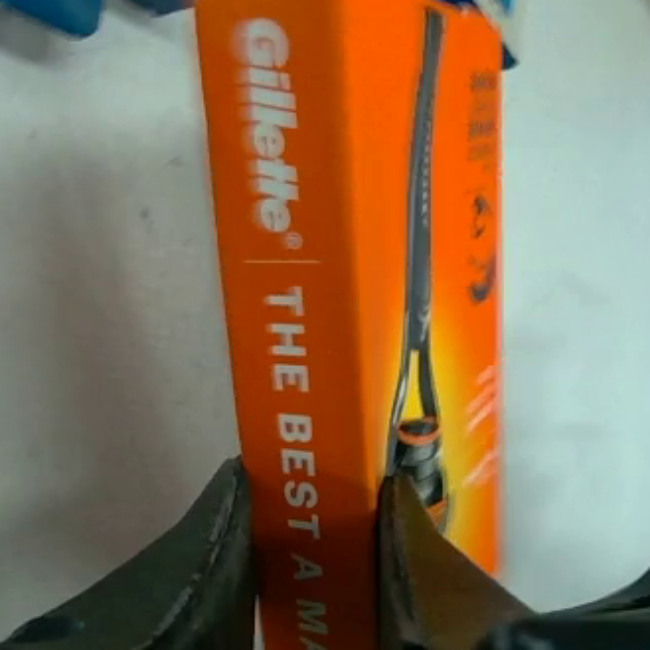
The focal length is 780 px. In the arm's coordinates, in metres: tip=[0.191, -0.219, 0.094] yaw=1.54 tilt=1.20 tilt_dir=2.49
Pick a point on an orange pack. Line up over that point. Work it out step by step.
Orange pack: at (348, 85)
Where the gripper would land: (61, 451)
Offset right in the picture ≈ -0.033 m, ignoring height (the point only appears right of the landing spot because of the viewpoint)
Offset up in the picture ≈ 0.060 m
Picture right, in the arm's axes = (cos(yaw), sin(yaw)) = (cos(1.54), sin(1.54)) = (0.031, 1.000)
Picture up, in the arm's axes = (-sin(yaw), cos(yaw)) = (-1.000, 0.031)
Move = offset right × picture right + offset up × picture up = -0.033 × (0.031, 1.000) + 0.060 × (-1.000, 0.031) = (-0.061, -0.031) m
Target = tip + move = (0.191, -0.219) + (-0.061, -0.031) = (0.130, -0.250) m
Length of the move = √((-0.061)² + (-0.031)²) = 0.068 m
Lined up to begin with (within 0.02 m)? 0.068 ≥ 0.02, so no
